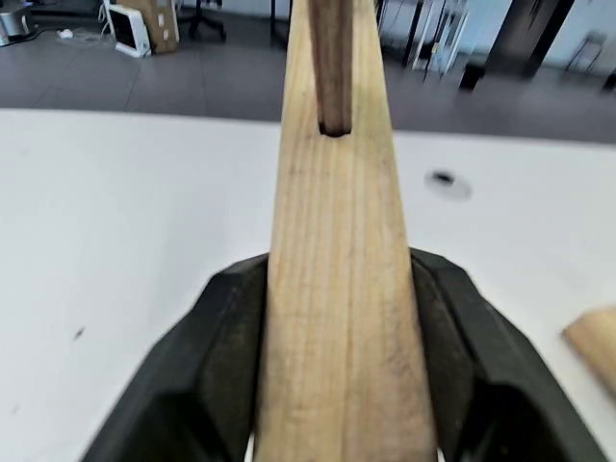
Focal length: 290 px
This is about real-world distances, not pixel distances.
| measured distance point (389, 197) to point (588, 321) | 21.6 cm |
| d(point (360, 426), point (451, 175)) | 37.0 cm |
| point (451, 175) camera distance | 37.5 cm |
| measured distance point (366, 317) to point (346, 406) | 2.1 cm |
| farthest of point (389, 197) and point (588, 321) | Point (588, 321) |
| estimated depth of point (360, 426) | 6.6 cm |
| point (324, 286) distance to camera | 7.9 cm |
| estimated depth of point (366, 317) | 7.5 cm |
